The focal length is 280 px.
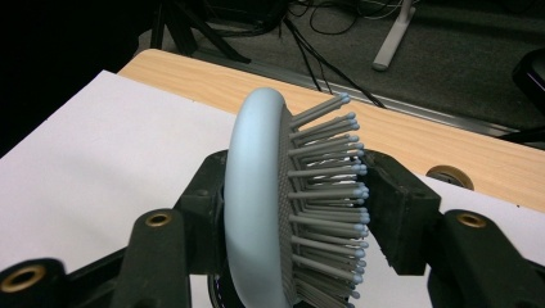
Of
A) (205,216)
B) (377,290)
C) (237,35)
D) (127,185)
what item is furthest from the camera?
(237,35)

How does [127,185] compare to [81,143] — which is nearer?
[127,185]

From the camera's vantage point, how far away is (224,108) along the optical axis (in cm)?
42.0

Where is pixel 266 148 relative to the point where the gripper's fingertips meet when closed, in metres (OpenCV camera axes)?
(-0.010, -0.008, -0.034)

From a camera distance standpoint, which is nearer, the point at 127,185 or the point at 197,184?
the point at 197,184

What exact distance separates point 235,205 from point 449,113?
1.289m

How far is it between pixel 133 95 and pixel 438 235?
458 mm

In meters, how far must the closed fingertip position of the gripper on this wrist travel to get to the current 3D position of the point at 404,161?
0.270

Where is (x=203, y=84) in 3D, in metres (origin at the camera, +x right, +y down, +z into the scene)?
(-0.112, -0.113, 0.457)

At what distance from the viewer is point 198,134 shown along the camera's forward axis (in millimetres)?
372

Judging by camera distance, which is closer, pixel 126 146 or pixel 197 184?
pixel 197 184

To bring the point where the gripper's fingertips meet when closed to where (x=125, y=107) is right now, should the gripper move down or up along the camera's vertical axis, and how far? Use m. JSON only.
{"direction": "up", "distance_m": 0.076}

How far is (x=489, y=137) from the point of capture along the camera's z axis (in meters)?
0.339

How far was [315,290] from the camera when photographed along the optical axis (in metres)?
0.088

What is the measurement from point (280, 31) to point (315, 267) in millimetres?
1623

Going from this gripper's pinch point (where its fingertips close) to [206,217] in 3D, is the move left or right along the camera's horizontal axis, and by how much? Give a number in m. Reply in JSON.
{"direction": "left", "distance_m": 0.026}

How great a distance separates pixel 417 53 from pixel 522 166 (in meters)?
1.199

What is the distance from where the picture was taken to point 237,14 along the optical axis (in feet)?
5.013

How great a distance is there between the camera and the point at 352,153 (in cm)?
9.4

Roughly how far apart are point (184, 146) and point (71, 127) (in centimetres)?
19.0

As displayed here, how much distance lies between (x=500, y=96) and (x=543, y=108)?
614 millimetres

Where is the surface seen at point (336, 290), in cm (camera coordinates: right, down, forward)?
(2.0, 4.4, 8.9)

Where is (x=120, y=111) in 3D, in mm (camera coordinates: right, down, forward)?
(-227, -63, 416)

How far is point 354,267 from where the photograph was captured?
0.284ft

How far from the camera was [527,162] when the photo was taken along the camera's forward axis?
0.316 meters

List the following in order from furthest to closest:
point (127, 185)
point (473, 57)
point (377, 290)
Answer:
point (473, 57) → point (127, 185) → point (377, 290)

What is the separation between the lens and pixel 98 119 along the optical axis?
411 millimetres
